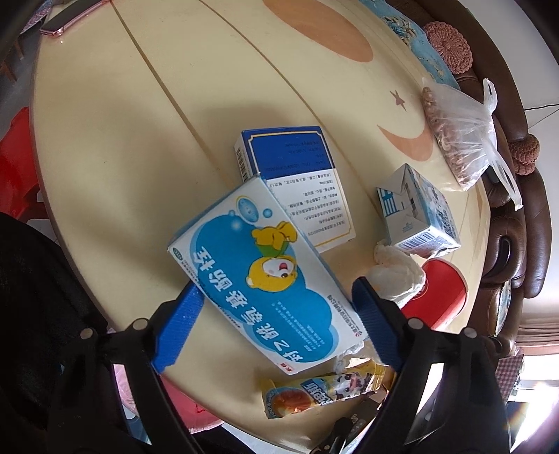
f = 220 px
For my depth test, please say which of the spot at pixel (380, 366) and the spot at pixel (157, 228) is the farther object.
the spot at pixel (380, 366)

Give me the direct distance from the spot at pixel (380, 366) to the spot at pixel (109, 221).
228 millimetres

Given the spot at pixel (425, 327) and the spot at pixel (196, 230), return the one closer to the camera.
the spot at pixel (425, 327)

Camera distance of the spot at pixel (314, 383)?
120 millimetres

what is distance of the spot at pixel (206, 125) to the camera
132 millimetres

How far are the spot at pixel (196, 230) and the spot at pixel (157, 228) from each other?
42 millimetres

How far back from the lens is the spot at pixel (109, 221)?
100 millimetres

